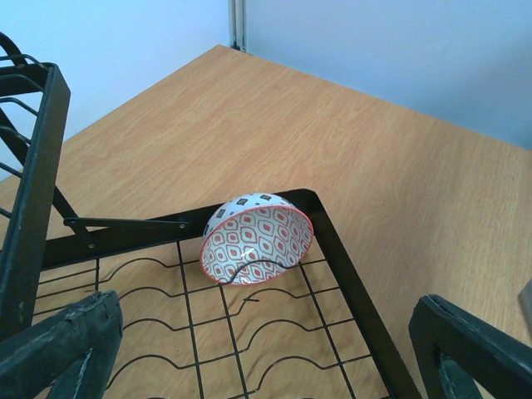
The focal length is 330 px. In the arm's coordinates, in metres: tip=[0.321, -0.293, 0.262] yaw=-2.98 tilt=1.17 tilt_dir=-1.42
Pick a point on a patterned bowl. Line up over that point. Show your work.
Patterned bowl: at (258, 236)
Going straight down, the gripper lands: below the picture
Error right in the picture ≈ -0.004 m
Error up in the picture ≈ 0.178 m
Picture right, in the arm's axes = (cos(yaw), sin(yaw)) = (cos(-2.98), sin(-2.98)) = (-0.987, -0.161)
Picture up, in the arm's axes = (-sin(yaw), cos(yaw)) = (0.161, -0.987)
Move = error right × picture right + error up × picture up = -0.004 × (-0.987, -0.161) + 0.178 × (0.161, -0.987) = (0.033, -0.175) m
Goal = tip + move = (0.321, -0.293) + (0.033, -0.175) = (0.354, -0.468) m
Distance to move = √(0.033² + (-0.175)²) = 0.178 m
Already lined up (within 0.02 m)? 0.178 ≥ 0.02, so no
